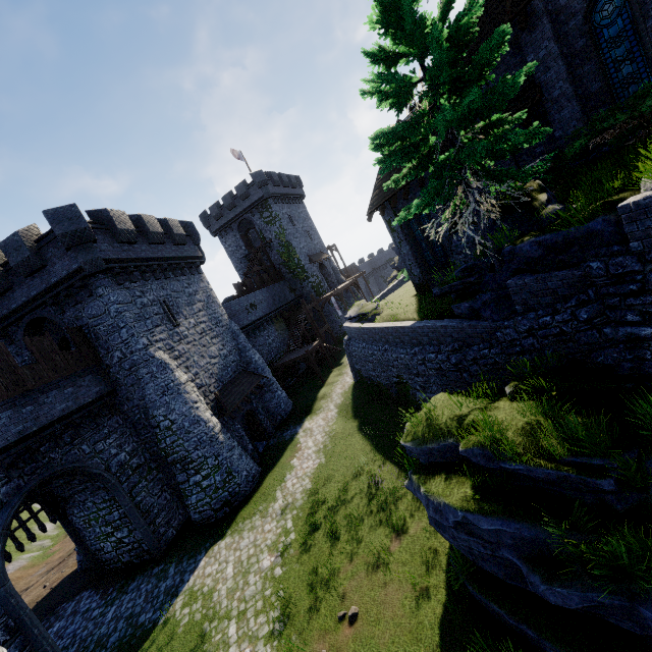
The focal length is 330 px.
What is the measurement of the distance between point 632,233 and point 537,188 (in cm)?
463

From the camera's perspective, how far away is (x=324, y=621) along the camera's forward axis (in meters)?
9.24

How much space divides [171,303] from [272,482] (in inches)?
485

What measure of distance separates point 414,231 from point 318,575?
16.7 meters

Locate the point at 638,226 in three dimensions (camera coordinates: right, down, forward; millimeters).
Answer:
(5754, -1831, 6008)

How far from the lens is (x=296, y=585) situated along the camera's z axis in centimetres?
1084

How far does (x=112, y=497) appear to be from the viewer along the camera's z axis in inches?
631

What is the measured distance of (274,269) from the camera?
42844mm

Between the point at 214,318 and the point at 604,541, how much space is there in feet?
76.0

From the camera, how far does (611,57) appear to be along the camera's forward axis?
10680mm

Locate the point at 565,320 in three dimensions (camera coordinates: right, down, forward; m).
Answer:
(5.72, -0.13, 7.77)

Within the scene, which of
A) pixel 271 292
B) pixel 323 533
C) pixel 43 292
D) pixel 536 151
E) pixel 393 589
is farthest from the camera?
pixel 271 292

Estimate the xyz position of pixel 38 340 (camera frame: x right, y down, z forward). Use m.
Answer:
(-13.04, 0.67, 14.77)

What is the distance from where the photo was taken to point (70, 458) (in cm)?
1459

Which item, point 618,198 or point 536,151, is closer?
point 618,198

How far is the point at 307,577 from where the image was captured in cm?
1094

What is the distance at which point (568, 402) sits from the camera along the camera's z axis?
285 inches

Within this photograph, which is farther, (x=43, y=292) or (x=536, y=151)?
(x=43, y=292)

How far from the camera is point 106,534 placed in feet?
54.5

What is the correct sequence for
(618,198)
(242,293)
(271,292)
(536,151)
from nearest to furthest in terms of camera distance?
(618,198), (536,151), (242,293), (271,292)

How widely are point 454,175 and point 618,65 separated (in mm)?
7409

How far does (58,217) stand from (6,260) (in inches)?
165

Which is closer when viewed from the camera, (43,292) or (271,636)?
(271,636)
